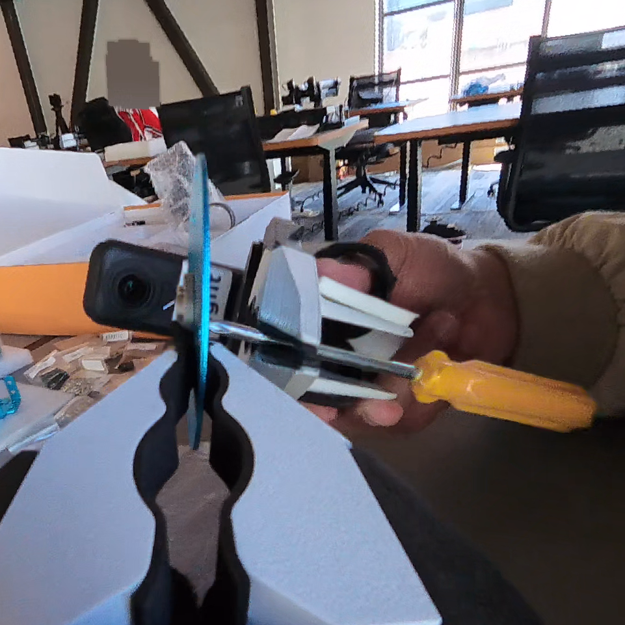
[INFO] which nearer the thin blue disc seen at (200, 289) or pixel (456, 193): the thin blue disc seen at (200, 289)
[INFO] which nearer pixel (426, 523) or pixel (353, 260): pixel (426, 523)
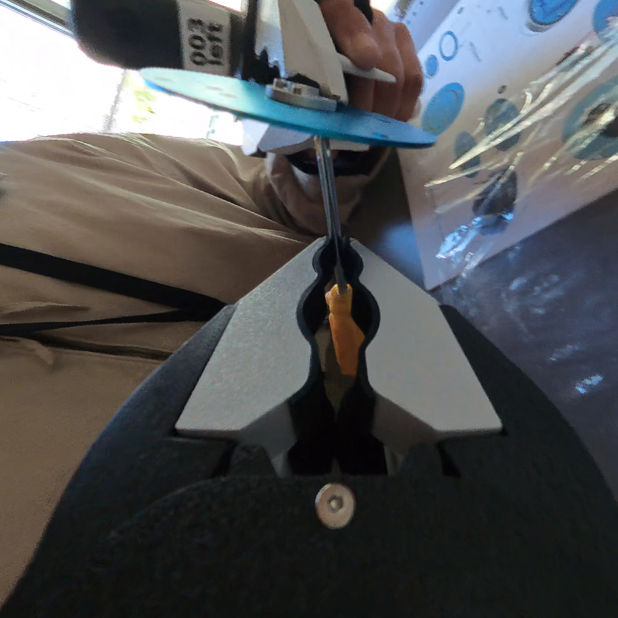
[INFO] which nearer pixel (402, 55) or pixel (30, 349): pixel (402, 55)
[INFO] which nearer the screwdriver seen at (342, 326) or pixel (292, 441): pixel (292, 441)
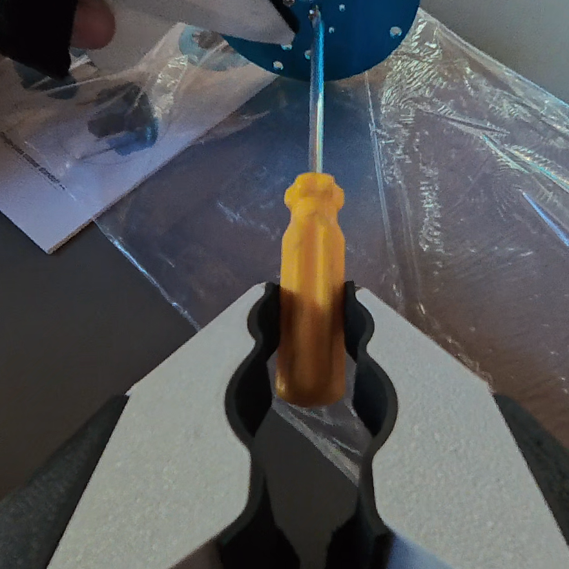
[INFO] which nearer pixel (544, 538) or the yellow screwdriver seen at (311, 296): pixel (544, 538)
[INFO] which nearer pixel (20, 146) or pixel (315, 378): pixel (315, 378)
